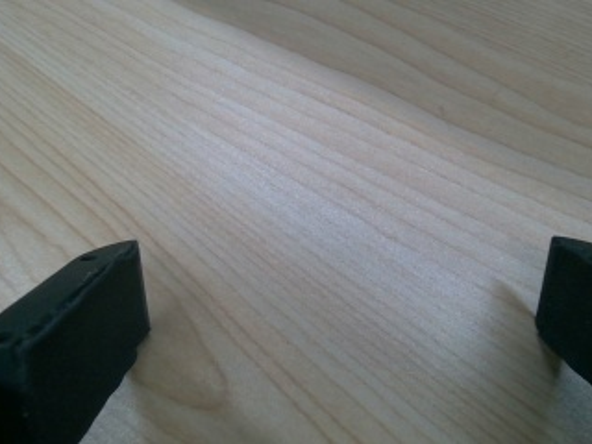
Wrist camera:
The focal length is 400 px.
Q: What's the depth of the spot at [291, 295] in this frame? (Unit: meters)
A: approximately 0.098 meters
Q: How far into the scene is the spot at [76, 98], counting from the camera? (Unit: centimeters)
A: approximately 12.8 centimeters
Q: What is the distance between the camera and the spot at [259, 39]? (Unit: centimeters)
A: approximately 13.9 centimeters
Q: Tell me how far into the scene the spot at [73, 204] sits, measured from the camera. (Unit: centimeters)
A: approximately 11.1 centimeters
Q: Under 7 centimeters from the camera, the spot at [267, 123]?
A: no
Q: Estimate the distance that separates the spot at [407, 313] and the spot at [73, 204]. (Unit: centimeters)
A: approximately 9.3 centimeters
